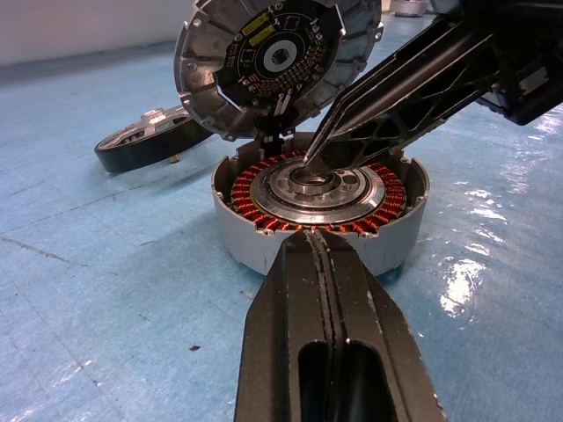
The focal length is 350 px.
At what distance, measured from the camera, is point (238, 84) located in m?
0.15

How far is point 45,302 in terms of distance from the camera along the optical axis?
13.9 centimetres

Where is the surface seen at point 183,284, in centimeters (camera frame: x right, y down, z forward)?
(-4.2, 3.1, 14.8)

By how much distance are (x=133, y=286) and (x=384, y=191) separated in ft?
0.38

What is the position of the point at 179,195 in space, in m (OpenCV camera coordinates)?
(-0.061, -0.010, 0.207)

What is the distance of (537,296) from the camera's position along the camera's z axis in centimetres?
13.7

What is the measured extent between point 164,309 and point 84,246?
0.208ft

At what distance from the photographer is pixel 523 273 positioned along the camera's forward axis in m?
0.15

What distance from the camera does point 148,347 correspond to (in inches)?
4.82

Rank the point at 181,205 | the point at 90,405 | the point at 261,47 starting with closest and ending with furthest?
1. the point at 90,405
2. the point at 261,47
3. the point at 181,205

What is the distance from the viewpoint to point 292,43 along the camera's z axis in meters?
0.15

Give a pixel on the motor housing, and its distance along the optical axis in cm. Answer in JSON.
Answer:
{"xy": [321, 215], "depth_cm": 13.9}

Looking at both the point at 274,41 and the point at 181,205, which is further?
the point at 181,205

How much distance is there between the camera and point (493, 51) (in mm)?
104

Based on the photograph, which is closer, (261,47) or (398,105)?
(398,105)

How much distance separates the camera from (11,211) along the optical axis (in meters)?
0.19

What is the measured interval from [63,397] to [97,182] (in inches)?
5.78

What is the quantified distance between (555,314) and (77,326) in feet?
0.60
